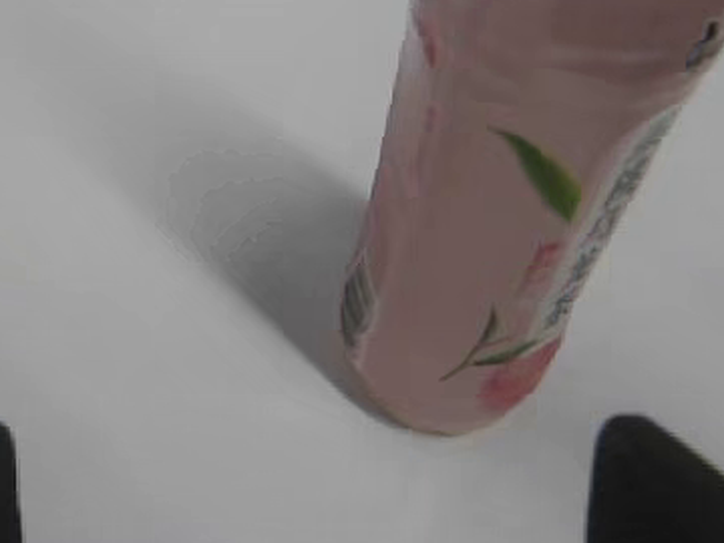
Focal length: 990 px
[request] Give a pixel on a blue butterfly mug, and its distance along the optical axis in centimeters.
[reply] Blue butterfly mug not found.
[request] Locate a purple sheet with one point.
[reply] Not in frame.
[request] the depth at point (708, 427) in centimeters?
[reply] 31.6 cm.
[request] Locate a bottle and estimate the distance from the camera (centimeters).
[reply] (548, 133), 19.6 cm
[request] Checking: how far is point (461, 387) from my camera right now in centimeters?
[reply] 27.4 cm.
